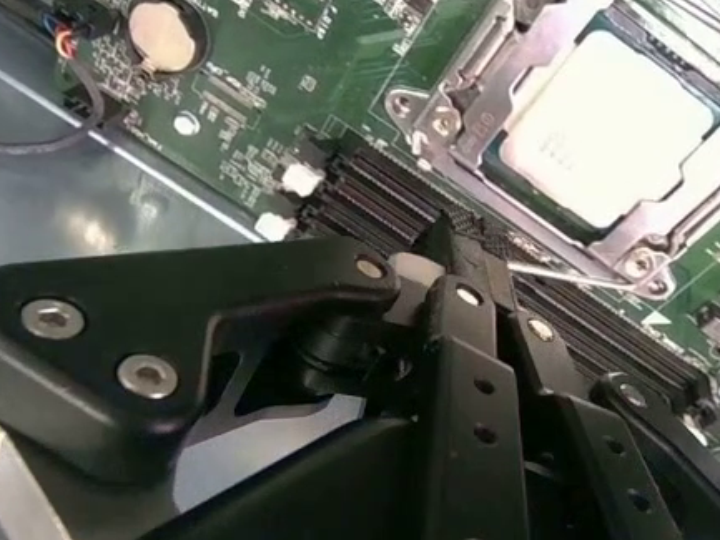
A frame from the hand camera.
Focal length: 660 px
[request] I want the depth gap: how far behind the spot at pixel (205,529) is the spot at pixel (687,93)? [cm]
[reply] 9.1
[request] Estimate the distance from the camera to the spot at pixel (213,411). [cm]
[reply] 9.3
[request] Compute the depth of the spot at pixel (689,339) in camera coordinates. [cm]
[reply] 20.0
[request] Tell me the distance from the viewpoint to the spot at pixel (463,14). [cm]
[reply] 16.8
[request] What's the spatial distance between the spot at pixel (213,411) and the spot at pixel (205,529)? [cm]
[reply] 3.1
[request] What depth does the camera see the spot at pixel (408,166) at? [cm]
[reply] 19.7
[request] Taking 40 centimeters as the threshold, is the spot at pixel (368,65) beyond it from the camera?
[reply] no
